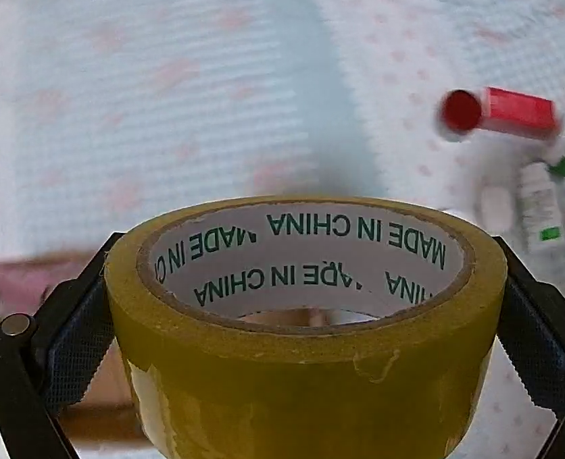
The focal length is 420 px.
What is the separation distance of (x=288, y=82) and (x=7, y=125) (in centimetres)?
39.8

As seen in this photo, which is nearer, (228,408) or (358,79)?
(228,408)

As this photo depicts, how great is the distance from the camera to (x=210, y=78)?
487 mm

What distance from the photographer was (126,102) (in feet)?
1.573

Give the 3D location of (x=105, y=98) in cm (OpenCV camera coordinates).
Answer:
(-23.0, -15.7, 47.9)

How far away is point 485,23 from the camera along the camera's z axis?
1.670 ft

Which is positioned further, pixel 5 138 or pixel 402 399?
pixel 5 138

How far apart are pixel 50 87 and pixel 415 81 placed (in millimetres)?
494

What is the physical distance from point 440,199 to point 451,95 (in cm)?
12.9

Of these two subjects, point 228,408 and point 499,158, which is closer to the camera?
point 228,408

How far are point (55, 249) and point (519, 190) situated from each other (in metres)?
0.589

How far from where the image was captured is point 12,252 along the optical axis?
462mm

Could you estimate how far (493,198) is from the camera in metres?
0.479

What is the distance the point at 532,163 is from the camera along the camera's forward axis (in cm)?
48.2

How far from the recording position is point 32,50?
0.486 meters

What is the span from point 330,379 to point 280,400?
0.010 meters

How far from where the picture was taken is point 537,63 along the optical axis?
50.3 centimetres

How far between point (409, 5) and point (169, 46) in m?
0.345

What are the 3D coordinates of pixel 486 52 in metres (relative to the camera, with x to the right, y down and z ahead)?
(0.293, -0.240, 0.504)

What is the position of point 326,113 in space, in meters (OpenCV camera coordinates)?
(0.053, -0.139, 0.487)

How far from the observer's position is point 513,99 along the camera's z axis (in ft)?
1.484
